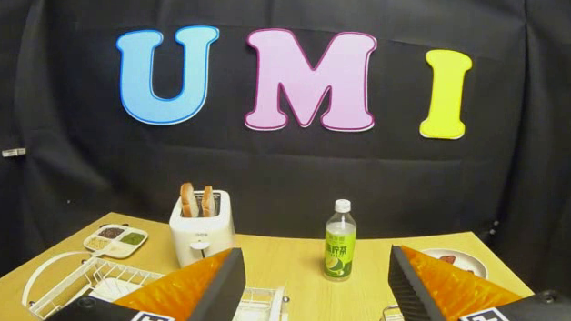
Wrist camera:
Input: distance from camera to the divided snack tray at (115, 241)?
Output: 64.1 centimeters
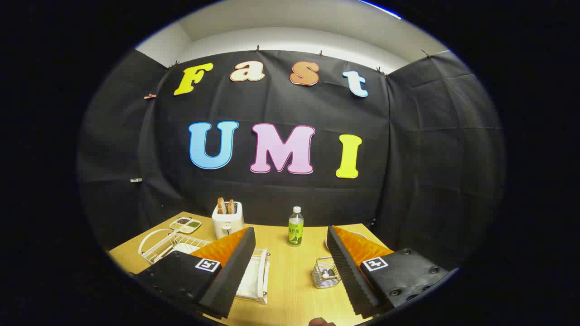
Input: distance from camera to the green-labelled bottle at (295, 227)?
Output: 51.8 centimeters
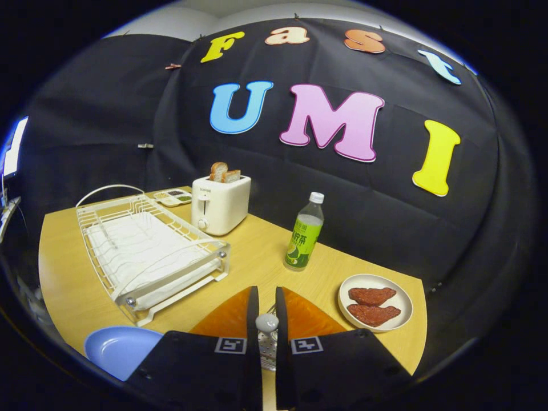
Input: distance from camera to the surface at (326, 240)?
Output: 66.2 centimeters
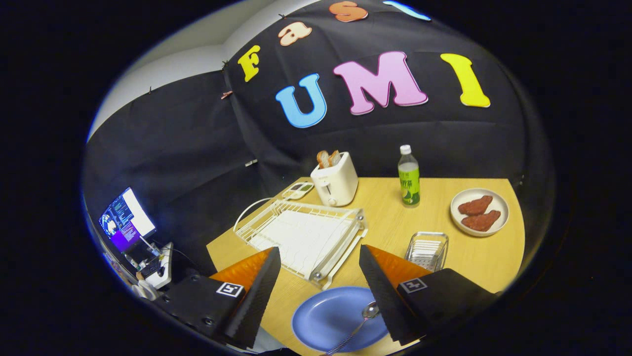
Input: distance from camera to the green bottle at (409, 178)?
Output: 37.9 centimeters
